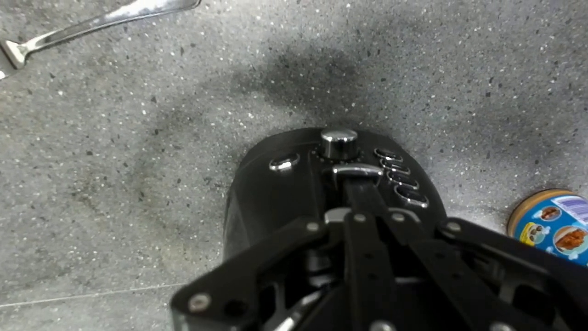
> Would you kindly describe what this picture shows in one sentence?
A black robot gripper reaches over a black toaster with a knob, a lever and buttons, with a metal utensil at the upper left and a round container with a blue label at the right.
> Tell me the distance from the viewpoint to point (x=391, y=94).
Around 268 millimetres
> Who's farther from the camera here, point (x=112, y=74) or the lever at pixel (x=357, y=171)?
Point (x=112, y=74)
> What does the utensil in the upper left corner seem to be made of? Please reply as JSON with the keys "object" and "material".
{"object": "utensil", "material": "metal"}
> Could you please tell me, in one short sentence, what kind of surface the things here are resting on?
They are resting on a grey, speckled surface that looks like a countertop.
